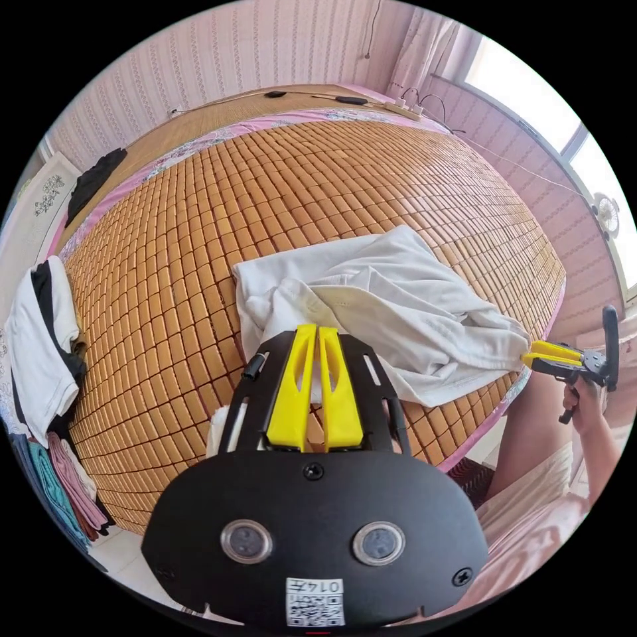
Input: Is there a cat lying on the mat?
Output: No, there is no cat.
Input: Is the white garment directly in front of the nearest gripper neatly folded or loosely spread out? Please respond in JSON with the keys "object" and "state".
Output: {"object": "white garment", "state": "loosely spread out"}
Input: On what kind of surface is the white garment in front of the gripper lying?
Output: A brown tiled mat on a bed
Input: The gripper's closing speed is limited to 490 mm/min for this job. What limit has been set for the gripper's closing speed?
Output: 490 mm/min
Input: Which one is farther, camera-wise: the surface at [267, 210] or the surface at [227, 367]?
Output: surface at [267, 210]
